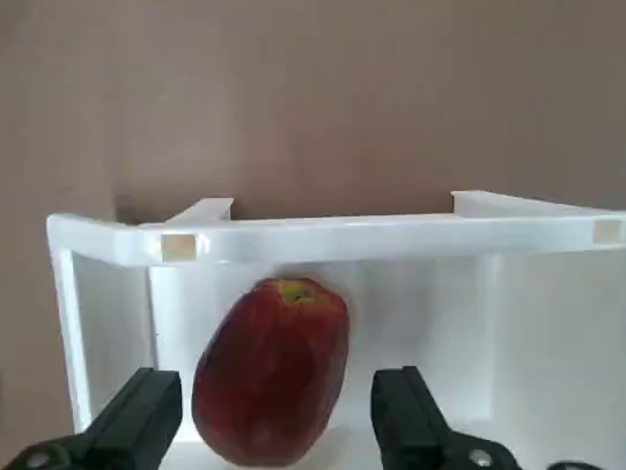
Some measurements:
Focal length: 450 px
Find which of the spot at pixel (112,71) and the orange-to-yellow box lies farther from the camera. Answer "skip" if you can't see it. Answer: skip
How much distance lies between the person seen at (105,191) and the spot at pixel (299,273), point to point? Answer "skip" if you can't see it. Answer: skip
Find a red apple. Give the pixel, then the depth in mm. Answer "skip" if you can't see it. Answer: (271,371), 185 mm
